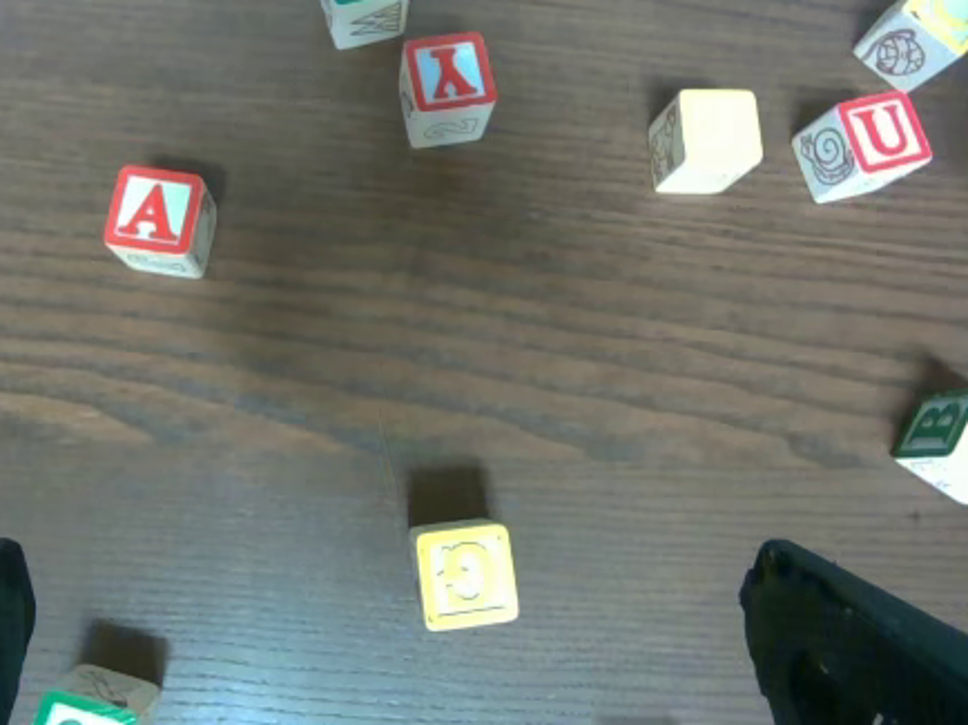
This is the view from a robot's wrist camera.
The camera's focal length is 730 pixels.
If sunlight bounced off a mirror at the yellow-faced cube seen at column 458, row 549 and landed on the yellow block seen at column 949, row 5, which way in the frame would the reflected light travel, right or left?
Options: left | right
right
A scanner reads this picture one horizontal line at a time, beginning with the bottom line. Which of the yellow block seen at column 949, row 5 or the yellow-faced cube seen at column 458, row 549 does it reach first?
Options: the yellow-faced cube | the yellow block
the yellow-faced cube
In a horizontally flipped copy of this photo, is the yellow block seen at column 949, row 5 to the right or left of the yellow-faced cube seen at column 458, row 549?
Options: right | left
left
